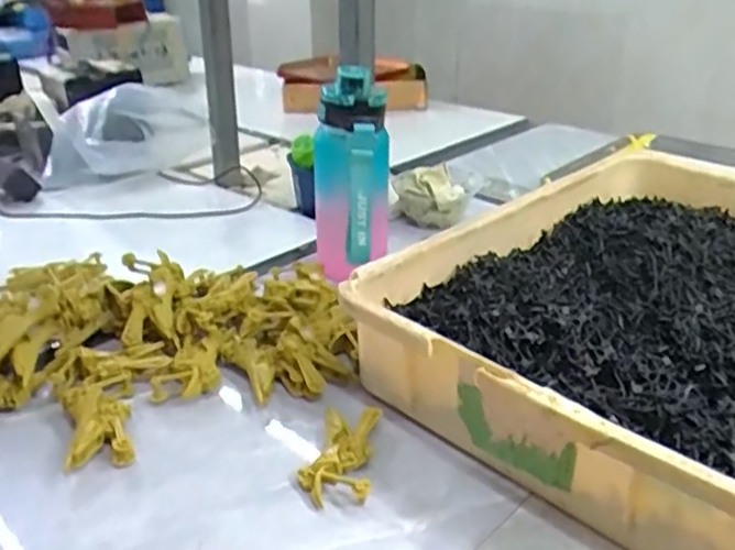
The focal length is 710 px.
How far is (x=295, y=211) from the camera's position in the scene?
986 mm

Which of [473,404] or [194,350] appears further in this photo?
[194,350]

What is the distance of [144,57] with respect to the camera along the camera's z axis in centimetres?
174.6

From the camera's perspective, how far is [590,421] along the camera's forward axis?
1.377 feet

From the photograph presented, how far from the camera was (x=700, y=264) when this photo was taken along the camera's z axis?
2.145ft

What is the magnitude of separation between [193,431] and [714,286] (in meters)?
0.46

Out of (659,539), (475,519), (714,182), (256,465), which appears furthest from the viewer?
(714,182)

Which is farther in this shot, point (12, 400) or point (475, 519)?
point (12, 400)

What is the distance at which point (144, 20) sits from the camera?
1.68 meters

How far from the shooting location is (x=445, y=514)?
483 millimetres

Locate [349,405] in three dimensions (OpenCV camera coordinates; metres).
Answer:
(-0.015, 0.106, 0.579)

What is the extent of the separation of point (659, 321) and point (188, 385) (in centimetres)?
39.8

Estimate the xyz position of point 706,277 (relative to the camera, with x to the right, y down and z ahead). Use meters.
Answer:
(0.304, 0.002, 0.636)

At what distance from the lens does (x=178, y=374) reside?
60.0cm

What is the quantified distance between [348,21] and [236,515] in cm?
54.7

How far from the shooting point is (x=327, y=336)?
0.65 meters

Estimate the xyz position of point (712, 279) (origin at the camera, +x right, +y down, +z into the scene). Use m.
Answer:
(0.308, 0.004, 0.634)

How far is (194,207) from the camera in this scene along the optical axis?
962 millimetres

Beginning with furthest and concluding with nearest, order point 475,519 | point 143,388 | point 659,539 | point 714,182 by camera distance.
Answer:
point 714,182
point 143,388
point 475,519
point 659,539

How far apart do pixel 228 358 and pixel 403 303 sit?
0.539ft

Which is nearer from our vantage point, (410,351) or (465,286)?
(410,351)

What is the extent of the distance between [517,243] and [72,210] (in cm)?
59.7

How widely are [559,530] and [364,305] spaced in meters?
0.21
